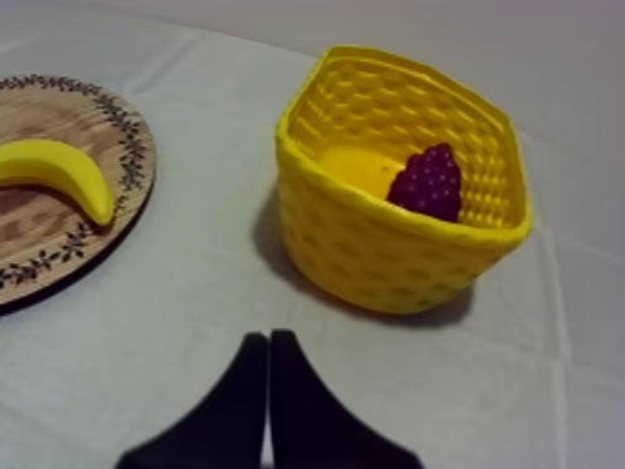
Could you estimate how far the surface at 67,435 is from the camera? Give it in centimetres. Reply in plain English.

It's 22 centimetres away.

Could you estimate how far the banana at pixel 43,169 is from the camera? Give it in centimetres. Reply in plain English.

It's 32 centimetres away.

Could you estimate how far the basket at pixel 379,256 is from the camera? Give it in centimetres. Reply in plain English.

It's 29 centimetres away.

